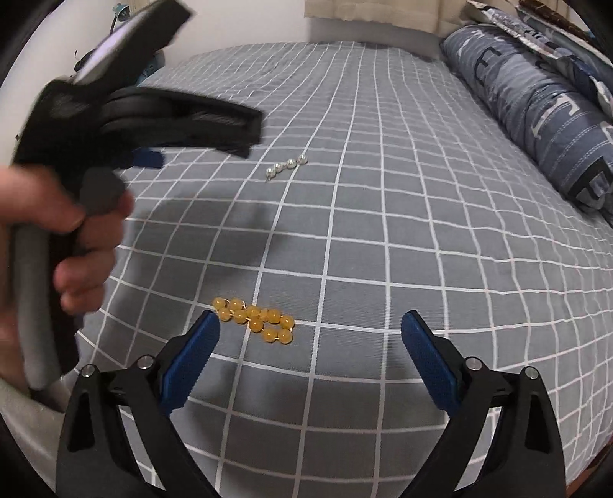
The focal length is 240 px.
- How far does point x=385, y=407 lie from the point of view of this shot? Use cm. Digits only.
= 12.7
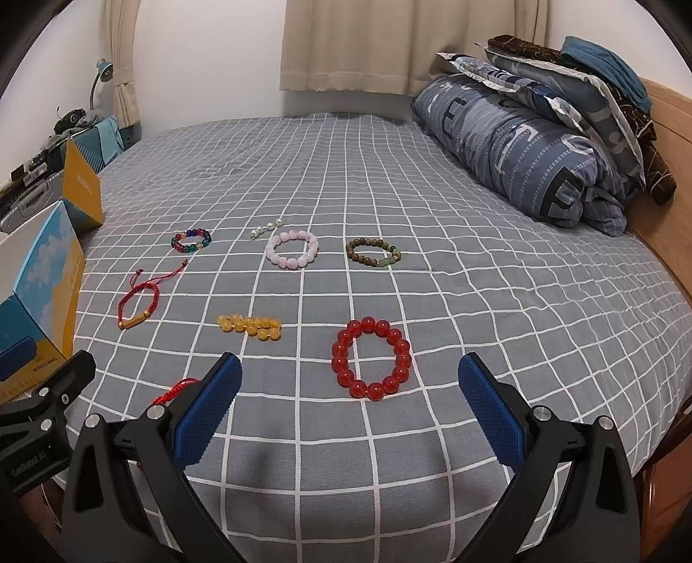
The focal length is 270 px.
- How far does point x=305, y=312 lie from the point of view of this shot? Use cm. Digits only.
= 25.1
